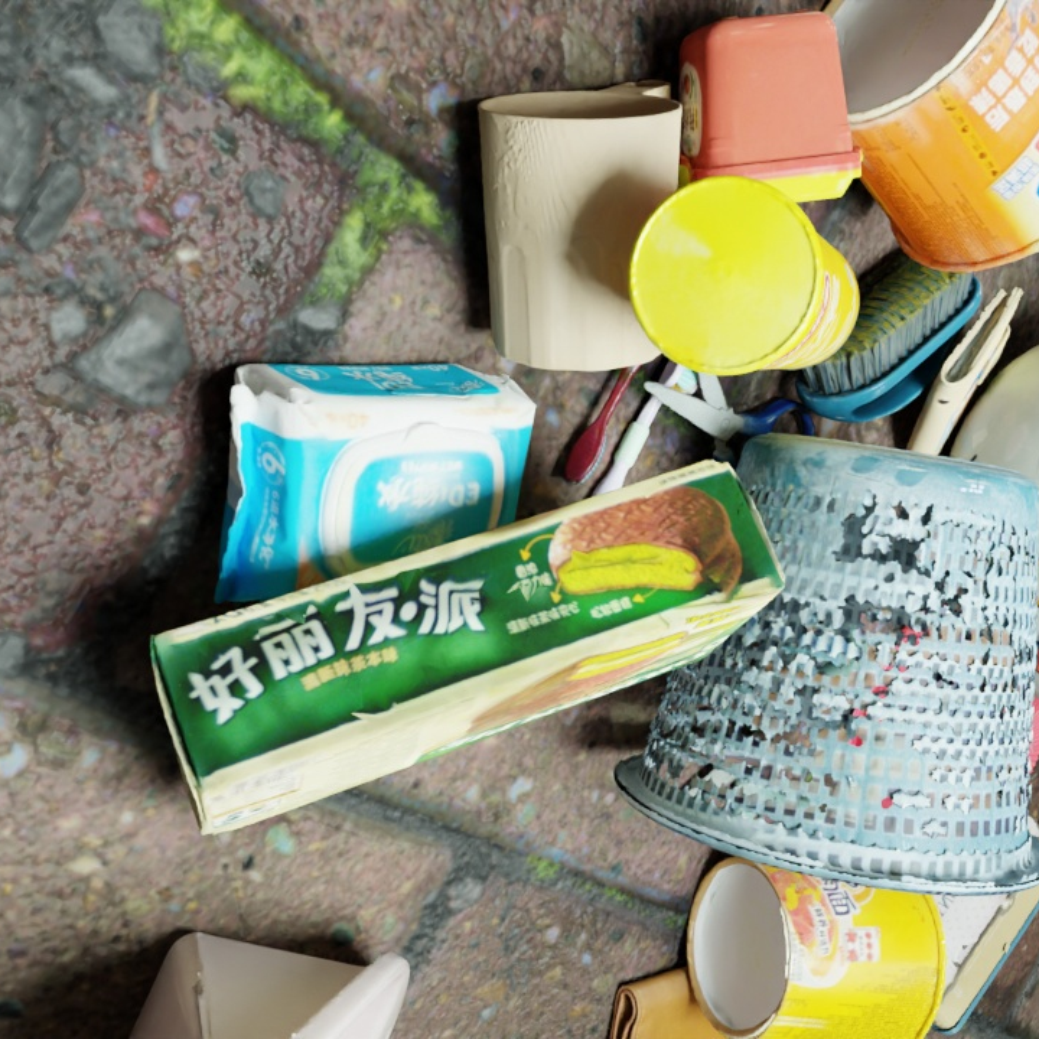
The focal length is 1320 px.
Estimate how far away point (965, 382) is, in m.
0.79
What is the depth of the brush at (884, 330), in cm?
74.9
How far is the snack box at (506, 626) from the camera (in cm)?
53.9
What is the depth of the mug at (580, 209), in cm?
58.1
